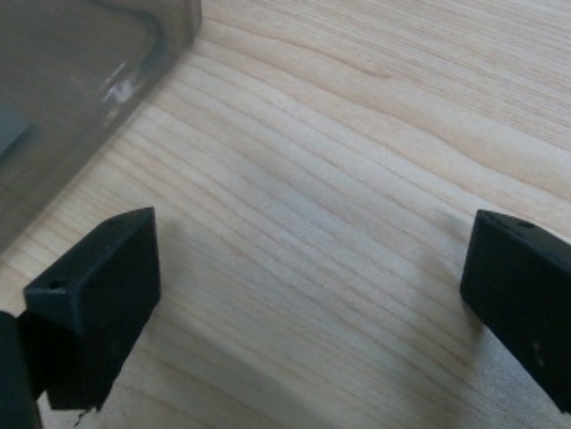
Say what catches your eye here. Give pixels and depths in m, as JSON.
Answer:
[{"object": "tinted wall", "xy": [29, 115], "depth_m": 0.126}]

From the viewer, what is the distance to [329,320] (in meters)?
0.10

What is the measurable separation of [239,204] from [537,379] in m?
0.08

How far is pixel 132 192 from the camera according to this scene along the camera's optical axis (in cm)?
11.4

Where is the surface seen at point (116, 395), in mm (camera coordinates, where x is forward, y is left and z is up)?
(89, 39, -42)

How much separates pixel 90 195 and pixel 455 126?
0.385ft

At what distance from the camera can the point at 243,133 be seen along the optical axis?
0.411ft

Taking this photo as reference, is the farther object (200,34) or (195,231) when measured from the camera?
(200,34)

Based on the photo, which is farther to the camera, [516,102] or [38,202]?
[516,102]

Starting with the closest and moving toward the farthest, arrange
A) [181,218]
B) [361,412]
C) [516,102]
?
[361,412]
[181,218]
[516,102]

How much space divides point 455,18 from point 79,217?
15.5 centimetres

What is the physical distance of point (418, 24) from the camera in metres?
0.15

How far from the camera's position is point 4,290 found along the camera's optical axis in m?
0.10

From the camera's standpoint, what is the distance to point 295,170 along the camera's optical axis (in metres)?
0.12

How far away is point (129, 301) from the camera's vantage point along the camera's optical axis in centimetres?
7.4

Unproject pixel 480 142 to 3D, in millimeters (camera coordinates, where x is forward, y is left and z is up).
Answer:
(126, -62, 23)

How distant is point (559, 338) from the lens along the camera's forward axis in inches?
2.60
